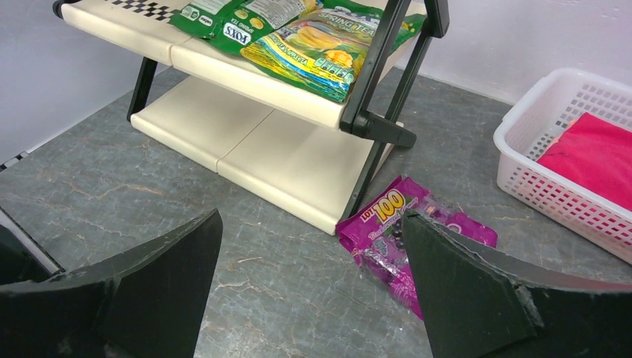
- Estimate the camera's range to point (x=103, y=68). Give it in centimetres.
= 71.6
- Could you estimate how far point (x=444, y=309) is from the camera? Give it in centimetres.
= 10.3
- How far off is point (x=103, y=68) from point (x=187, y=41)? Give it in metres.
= 0.468
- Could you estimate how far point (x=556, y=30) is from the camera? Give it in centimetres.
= 54.4
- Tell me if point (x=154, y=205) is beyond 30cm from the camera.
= Yes
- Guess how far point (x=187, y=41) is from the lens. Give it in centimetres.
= 38.5
